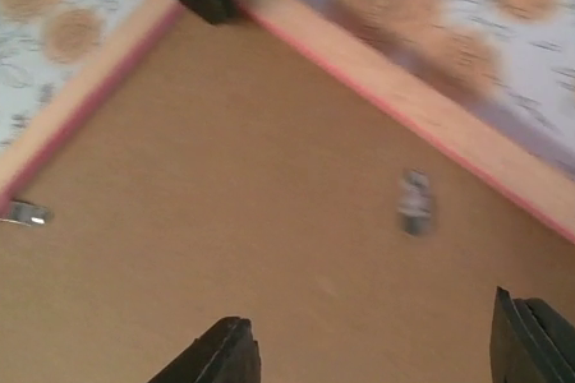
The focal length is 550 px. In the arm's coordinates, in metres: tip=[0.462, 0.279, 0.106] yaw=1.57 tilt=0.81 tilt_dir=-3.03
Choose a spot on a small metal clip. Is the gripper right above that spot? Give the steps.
Small metal clip: pixel (26, 213)
Where the gripper would land: (408, 352)
Gap right in the image ≈ -0.145 m
Gap up in the image ≈ 0.050 m
Image right, in the arm's axes = (cos(yaw), sin(yaw)) = (cos(1.57), sin(1.57)) = (0.001, 1.000)
Image up, in the arm's axes = (-sin(yaw), cos(yaw)) = (-1.000, 0.001)
Move = gap right × image right + gap up × image up = -0.145 × (0.001, 1.000) + 0.050 × (-1.000, 0.001) = (-0.050, -0.145) m
Goal = tip + move = (0.462, 0.279) + (-0.050, -0.145) = (0.412, 0.134) m
Distance to move = √((-0.050)² + (-0.145)²) = 0.153 m
Lined up (within 0.02 m)? 0.153 ≥ 0.02, so no
